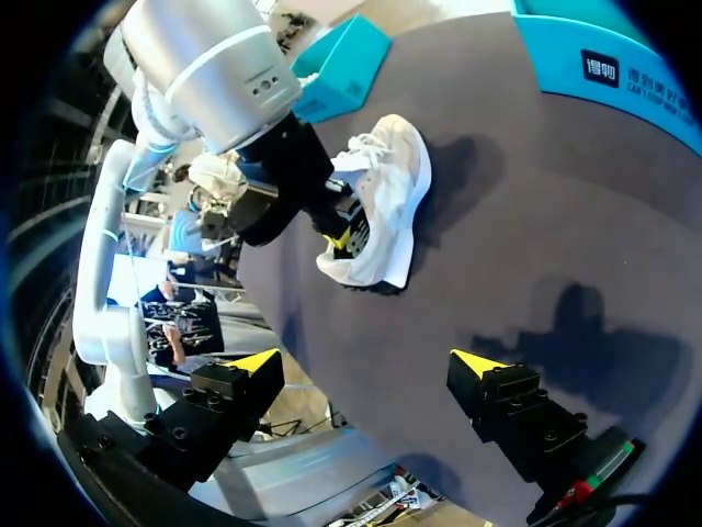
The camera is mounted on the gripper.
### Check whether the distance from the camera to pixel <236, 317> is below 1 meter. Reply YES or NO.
NO

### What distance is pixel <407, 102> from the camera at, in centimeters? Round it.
From the lens, pixel <407, 102> is about 37 centimeters away.

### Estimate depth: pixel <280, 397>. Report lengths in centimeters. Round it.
The range from the camera to pixel <280, 397> is 218 centimeters.

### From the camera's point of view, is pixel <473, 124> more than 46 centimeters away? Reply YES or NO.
NO

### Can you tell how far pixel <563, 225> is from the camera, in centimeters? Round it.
Pixel <563, 225> sits 19 centimeters from the camera.

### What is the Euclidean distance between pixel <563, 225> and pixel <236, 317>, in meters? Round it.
The actual distance between pixel <563, 225> and pixel <236, 317> is close to 1.69 meters.

